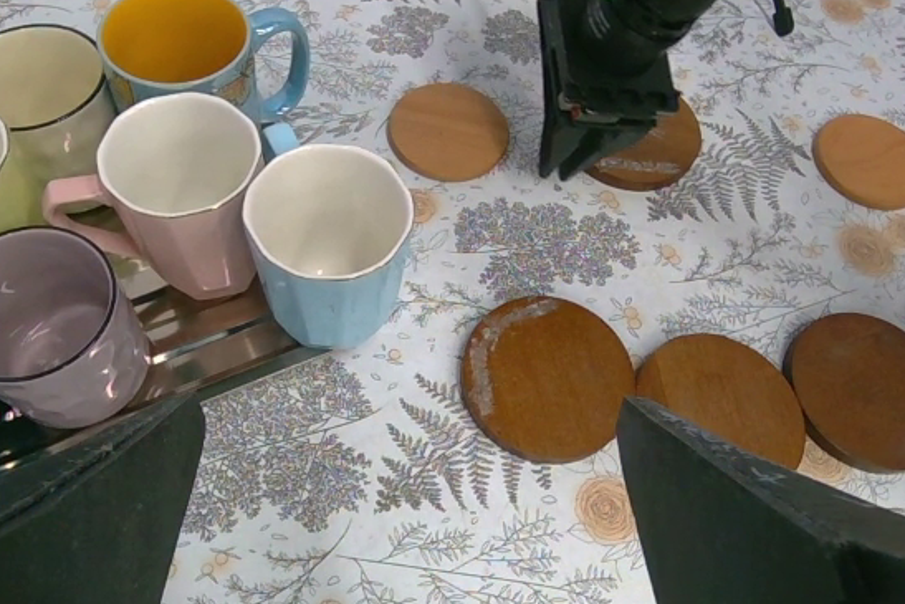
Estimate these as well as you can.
camera-to-metal tray near (210, 358) distance (centimeters) = 43.7
the metal tray near (210, 358) lateral offset from the fingertips (centimeters) = left by 12.6
